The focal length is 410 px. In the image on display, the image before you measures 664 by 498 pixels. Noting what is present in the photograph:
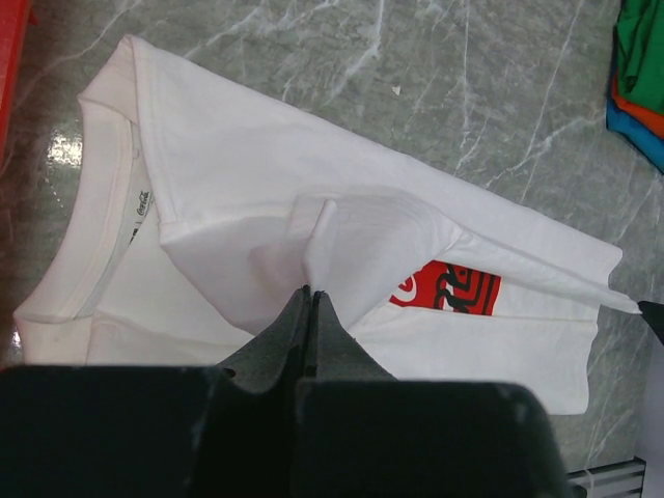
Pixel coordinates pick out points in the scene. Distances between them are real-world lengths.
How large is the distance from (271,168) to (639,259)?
616 mm

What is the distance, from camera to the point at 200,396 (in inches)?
1.32

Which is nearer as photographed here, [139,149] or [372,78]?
[139,149]

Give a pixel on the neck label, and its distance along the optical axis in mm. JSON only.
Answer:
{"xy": [140, 205], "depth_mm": 282}

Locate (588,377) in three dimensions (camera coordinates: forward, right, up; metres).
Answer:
(0.584, 0.375, -0.182)

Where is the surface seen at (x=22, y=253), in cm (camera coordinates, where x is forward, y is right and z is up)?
(25.2, -19.4, -0.1)

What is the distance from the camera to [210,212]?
0.958 ft

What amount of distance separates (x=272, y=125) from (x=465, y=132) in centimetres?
22.0

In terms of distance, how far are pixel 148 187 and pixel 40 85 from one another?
0.085 m

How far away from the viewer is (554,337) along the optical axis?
1.738 ft

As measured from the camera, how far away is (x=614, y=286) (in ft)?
1.952

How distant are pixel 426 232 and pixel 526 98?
0.263m

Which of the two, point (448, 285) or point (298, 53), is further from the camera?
point (448, 285)

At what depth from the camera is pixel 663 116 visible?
0.533 metres

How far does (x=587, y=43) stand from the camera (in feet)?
1.693

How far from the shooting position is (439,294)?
42.4 cm

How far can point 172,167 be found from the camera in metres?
0.279

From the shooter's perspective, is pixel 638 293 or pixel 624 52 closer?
pixel 624 52
